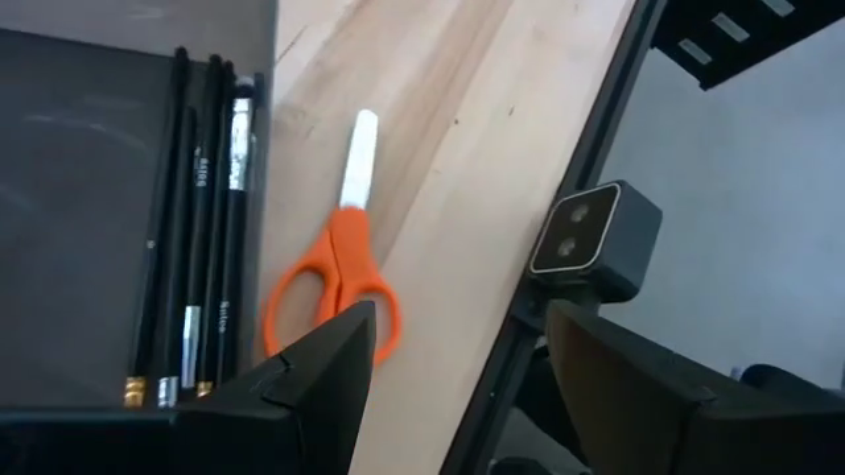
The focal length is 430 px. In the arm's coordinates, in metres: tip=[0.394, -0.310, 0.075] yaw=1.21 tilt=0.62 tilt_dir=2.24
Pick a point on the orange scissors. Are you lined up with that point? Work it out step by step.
Orange scissors: at (333, 283)
Going straight down, the gripper lands at: (384, 316)
Gap right in the image ≈ -0.022 m
Gap up in the image ≈ 0.014 m
Image right, in the arm's axes = (cos(yaw), sin(yaw)) = (cos(1.21), sin(1.21)) = (0.353, 0.936)
Image up, in the arm's axes = (-sin(yaw), cos(yaw)) = (-0.936, 0.353)
Move = gap right × image right + gap up × image up = -0.022 × (0.353, 0.936) + 0.014 × (-0.936, 0.353) = (-0.021, -0.016) m
New position = tip + move = (0.394, -0.310) + (-0.021, -0.016) = (0.373, -0.326) m
Distance to move = √((-0.021)² + (-0.016)²) = 0.026 m
Lined up (within 0.02 m)? 0.026 ≥ 0.02, so no
